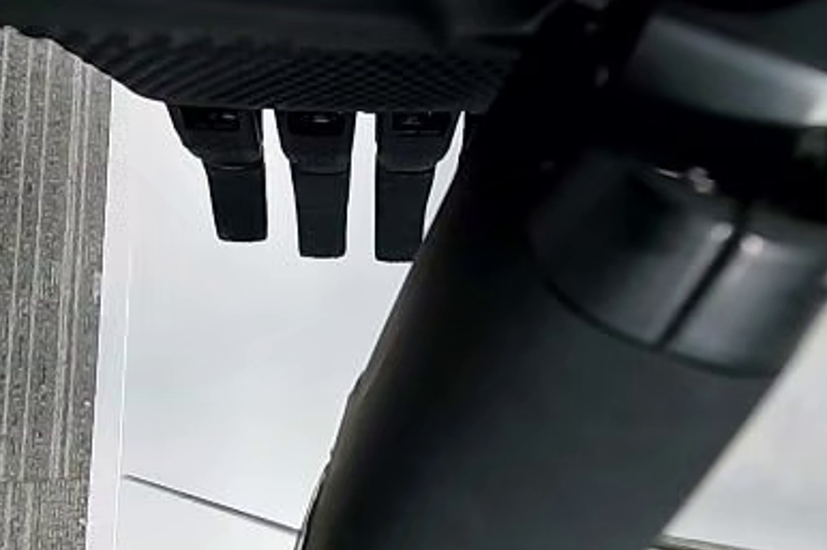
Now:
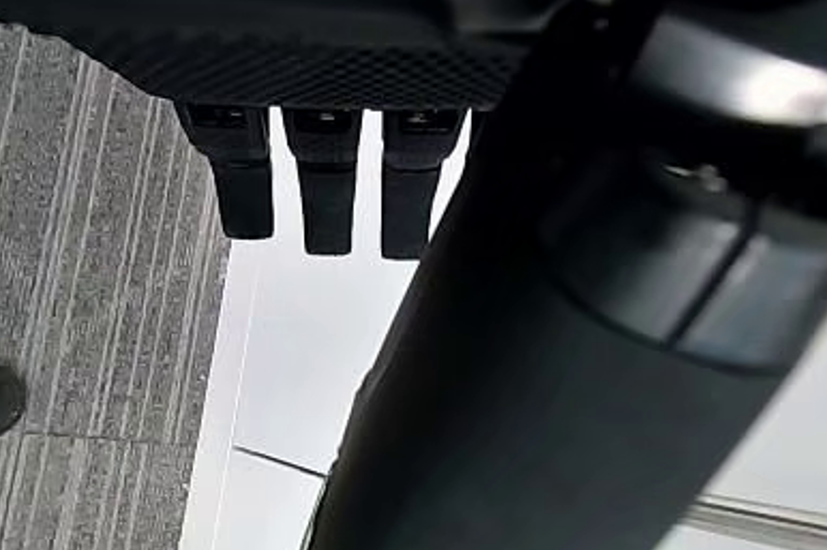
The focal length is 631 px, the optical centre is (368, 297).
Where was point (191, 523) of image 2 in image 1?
out of view
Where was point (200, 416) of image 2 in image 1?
[89, 445]
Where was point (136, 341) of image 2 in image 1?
[4, 375]
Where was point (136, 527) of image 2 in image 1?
out of view
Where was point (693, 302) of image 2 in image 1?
on the gripper
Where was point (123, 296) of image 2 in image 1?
out of view
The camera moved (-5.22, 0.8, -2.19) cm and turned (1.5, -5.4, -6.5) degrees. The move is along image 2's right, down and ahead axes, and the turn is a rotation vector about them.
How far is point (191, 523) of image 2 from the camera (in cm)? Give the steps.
In image 1: out of view, so can't triangulate
Depth by eye ~ 61.1 cm
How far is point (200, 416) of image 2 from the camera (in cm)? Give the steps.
In image 1: (89, 445)
Lens distortion: small
With the camera's turn undone = (89, 445) rotated by (-1.5, 5.4, 6.5) degrees = (141, 428)
Shift in x = 141 - 200 = -59 px
Pixels from centre = 141 - 368 = -227 px
Depth = (focal length * move right - pixels from centre * move ahead) / shift = (631 * (-5.22) - (-227) * (-2.19)) / (-59) = (-3293.82 - 497.13) / (-59) = -3790.95 / (-59) = 64.3 cm
